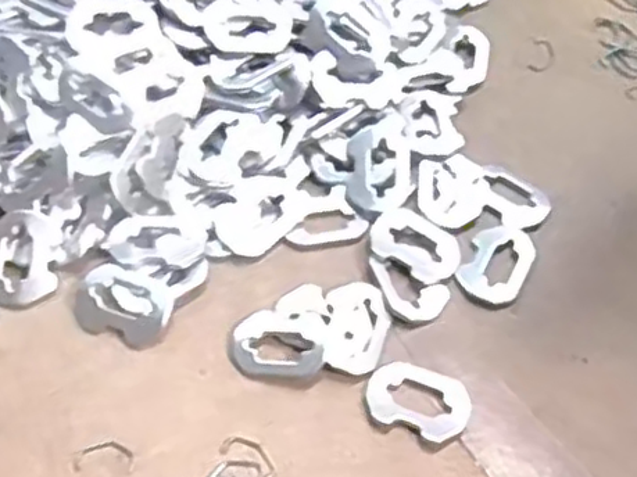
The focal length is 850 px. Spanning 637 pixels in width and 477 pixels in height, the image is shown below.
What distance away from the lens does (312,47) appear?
1.984ft

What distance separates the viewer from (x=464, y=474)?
0.479 meters

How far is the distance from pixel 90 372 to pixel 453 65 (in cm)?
34.0

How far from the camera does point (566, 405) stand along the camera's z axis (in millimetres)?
503

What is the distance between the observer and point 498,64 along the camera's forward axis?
66.3 cm

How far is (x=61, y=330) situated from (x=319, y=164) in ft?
0.660

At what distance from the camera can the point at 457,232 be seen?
569 mm

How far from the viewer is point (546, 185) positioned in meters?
0.596

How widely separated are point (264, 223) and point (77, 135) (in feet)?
0.450

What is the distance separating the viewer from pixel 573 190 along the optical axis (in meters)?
0.589

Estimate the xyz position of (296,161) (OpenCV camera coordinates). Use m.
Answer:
(-0.015, -0.053, 0.590)

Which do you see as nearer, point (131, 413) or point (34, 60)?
point (131, 413)

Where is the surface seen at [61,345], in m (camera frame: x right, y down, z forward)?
(-0.157, 0.066, 0.526)

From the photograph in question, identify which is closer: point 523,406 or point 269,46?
point 523,406

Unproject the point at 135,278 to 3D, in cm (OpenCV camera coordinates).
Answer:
(-11.5, 2.5, 53.7)

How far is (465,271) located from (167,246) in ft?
0.635

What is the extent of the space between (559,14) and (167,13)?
0.325 metres

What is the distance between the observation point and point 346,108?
59.5 cm

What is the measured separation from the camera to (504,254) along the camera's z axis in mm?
558

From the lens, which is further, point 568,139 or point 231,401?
point 568,139

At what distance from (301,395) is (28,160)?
24.3 cm
